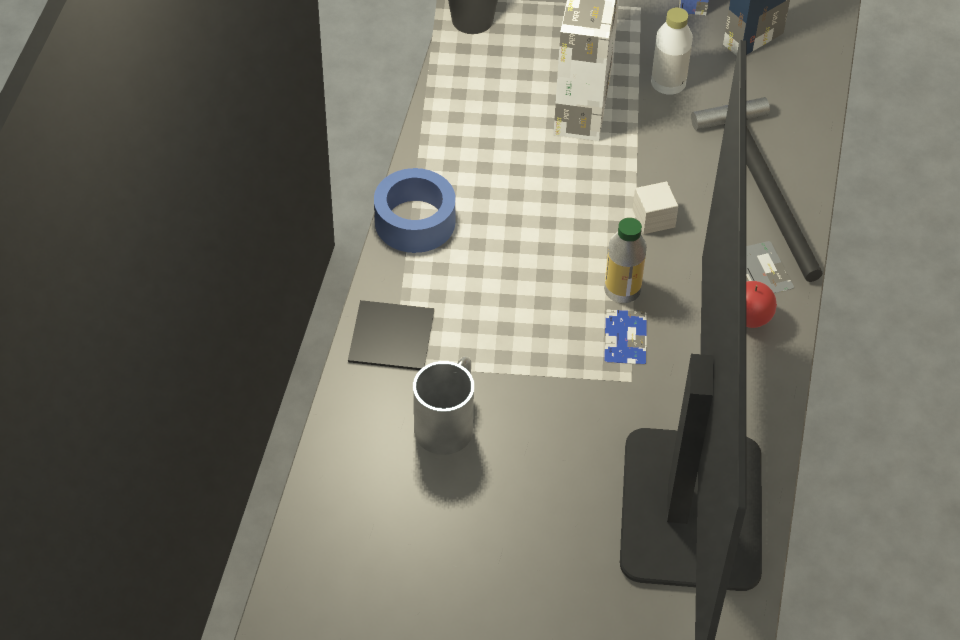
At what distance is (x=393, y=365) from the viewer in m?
2.45

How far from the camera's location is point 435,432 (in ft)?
7.67

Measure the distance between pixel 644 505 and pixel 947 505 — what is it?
130.3cm

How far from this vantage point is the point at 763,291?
2.47 metres

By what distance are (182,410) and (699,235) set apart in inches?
32.94

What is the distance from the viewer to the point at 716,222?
224.5 centimetres

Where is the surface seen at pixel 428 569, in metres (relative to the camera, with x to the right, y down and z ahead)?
(-0.062, 0.299, 2.273)

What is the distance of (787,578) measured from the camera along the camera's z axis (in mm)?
3349

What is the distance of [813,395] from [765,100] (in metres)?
1.01

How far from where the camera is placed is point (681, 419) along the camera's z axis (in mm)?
2195

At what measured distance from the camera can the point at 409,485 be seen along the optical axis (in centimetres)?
234.5

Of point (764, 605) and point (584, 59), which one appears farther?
point (584, 59)

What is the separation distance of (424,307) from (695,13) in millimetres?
694

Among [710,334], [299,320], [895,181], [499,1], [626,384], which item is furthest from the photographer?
[895,181]

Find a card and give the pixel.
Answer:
(766,267)

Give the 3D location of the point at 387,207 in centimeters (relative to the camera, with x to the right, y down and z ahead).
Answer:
(-12.4, -15.1, 255.7)

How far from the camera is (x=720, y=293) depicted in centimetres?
211.4

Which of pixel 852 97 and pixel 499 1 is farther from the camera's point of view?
pixel 852 97

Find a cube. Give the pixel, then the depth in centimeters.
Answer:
(655, 207), 256.7 centimeters
